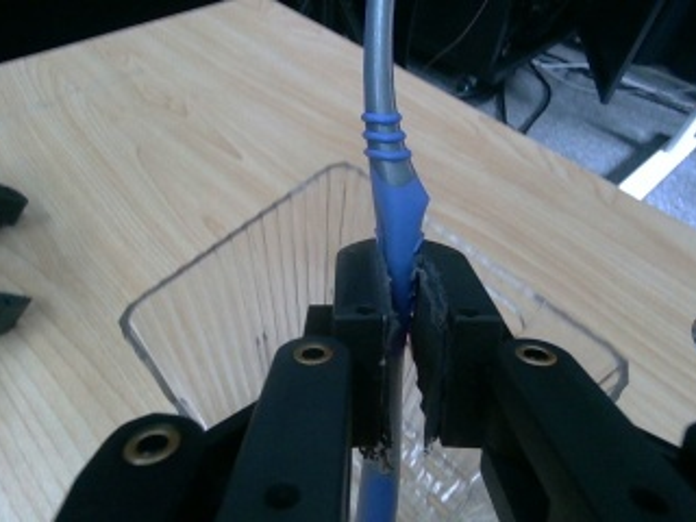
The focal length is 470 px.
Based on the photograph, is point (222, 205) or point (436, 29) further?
point (436, 29)

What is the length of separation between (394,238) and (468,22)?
1552 millimetres

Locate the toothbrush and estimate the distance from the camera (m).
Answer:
[390, 205], 0.096 m

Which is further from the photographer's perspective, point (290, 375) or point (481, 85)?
point (481, 85)

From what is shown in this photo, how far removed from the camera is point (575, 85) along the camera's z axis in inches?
65.80

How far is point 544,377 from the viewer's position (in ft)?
0.216

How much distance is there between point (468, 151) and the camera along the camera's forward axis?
0.373 m

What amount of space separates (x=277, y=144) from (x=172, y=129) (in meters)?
0.083

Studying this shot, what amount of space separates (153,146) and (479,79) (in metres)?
1.438

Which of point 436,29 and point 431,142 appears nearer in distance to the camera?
point 431,142

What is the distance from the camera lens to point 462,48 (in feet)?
4.907

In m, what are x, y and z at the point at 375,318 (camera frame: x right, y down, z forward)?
(0.004, 0.009, 0.077)

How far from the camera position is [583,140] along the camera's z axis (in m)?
1.450

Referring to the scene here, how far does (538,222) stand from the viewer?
0.324 metres

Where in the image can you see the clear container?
(249, 270)

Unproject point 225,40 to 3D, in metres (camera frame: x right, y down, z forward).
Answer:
(-0.121, -0.218, 0.465)

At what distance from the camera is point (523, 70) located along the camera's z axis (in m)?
1.713

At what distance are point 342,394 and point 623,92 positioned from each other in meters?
1.975

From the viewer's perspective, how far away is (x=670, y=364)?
257 millimetres
